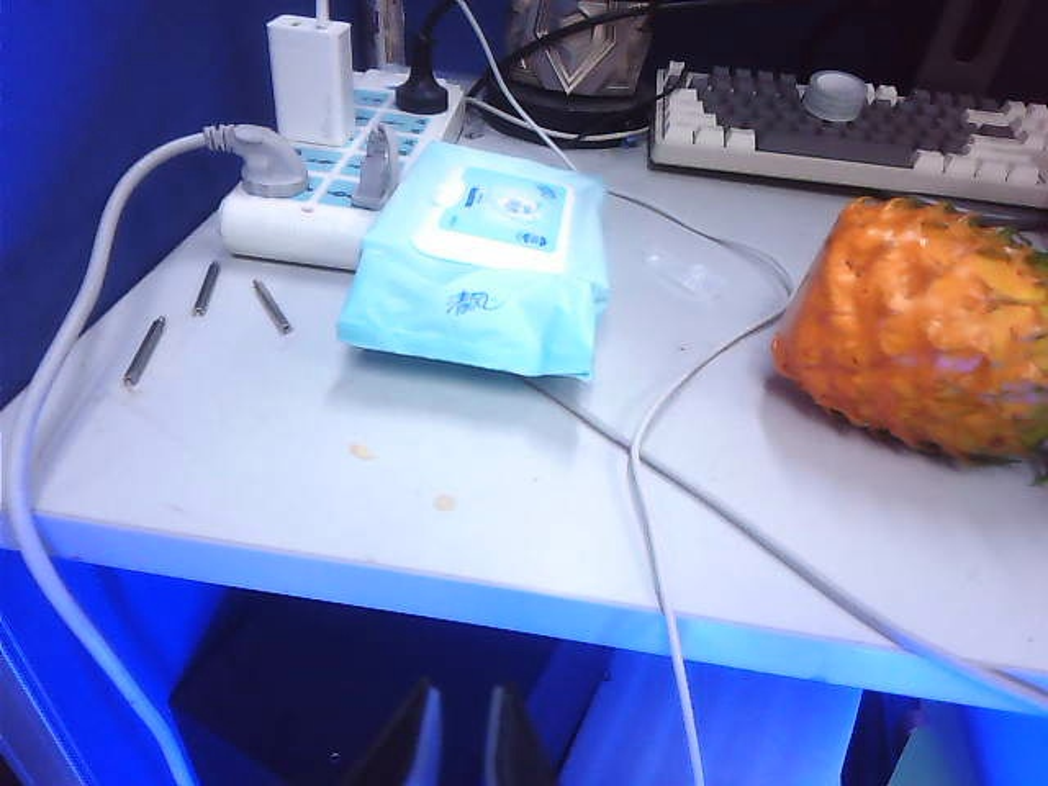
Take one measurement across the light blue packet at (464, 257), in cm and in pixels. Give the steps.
Actual size ~ 11.9 cm
Endpoints: (366, 238), (607, 286)
Size in pixels = sqrt((607 - 366)**2 + (286 - 238)**2) = 246 px
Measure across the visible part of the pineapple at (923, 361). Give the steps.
Actual size ~ 9.9 cm
Endpoints: (893, 438), (978, 223)
Size in pixels = sqrt((978 - 893)**2 + (438 - 223)**2) = 231 px
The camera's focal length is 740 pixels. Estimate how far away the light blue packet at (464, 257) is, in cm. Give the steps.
Depth = focal length * actual size / size in pixels = 740 * 11.9 / 246 = 35.8 cm
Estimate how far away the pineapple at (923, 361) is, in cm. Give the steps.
Depth = focal length * actual size / size in pixels = 740 * 9.9 / 231 = 31.7 cm
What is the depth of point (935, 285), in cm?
30.4
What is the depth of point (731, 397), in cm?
38.2
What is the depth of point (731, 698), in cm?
81.6
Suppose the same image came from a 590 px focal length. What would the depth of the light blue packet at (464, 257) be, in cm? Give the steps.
Depth = focal length * actual size / size in pixels = 590 * 11.9 / 246 = 28.5 cm
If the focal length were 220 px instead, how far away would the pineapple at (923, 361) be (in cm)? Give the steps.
Depth = focal length * actual size / size in pixels = 220 * 9.9 / 231 = 9.4 cm
